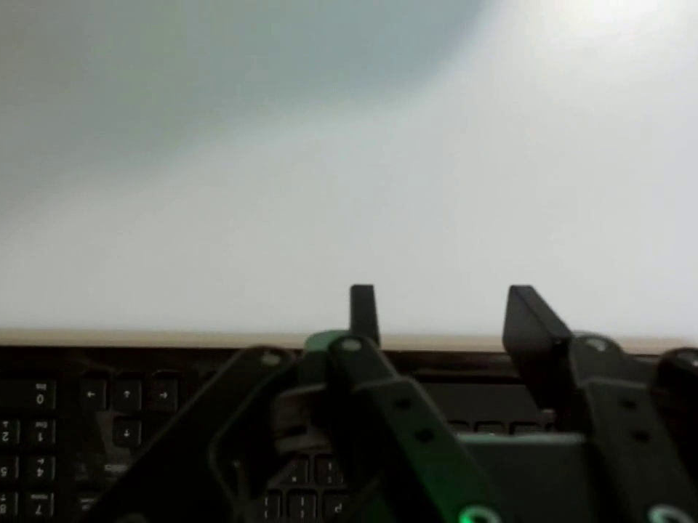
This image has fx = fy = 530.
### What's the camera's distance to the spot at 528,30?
28.9 cm

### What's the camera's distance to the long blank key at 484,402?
28.2 cm

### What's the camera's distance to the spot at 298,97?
29.1 cm

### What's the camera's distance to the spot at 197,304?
29.7 cm

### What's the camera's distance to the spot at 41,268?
29.6 cm

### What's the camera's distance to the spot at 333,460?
28.1 cm

